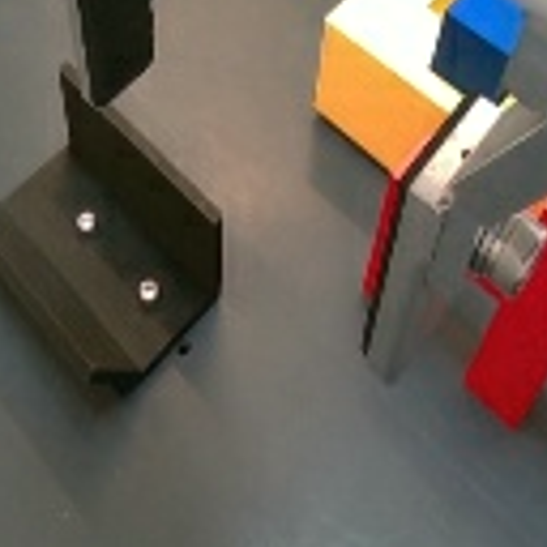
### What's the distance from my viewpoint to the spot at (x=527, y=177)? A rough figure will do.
About 0.10 m.

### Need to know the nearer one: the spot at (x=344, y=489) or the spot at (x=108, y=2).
The spot at (x=108, y=2).

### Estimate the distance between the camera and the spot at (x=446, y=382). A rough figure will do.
About 0.34 m.

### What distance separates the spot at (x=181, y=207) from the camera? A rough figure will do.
About 0.33 m.

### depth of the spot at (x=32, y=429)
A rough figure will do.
About 0.31 m.

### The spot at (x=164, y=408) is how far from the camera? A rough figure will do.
About 0.32 m.

